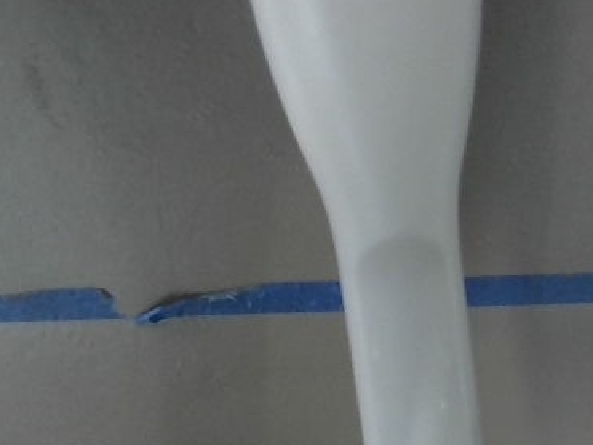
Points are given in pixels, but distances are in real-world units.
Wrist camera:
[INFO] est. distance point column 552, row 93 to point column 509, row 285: 5.4 centimetres.
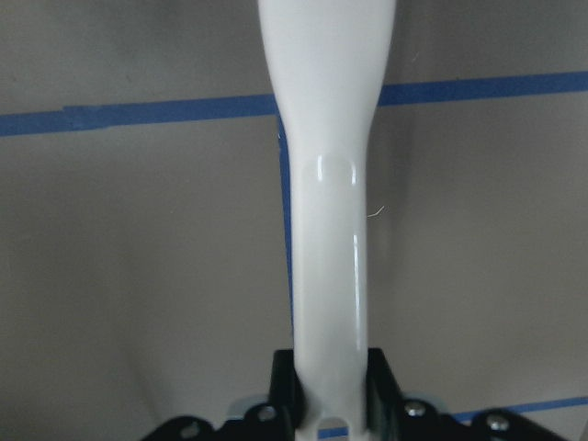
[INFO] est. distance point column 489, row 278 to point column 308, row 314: 17.9 centimetres.
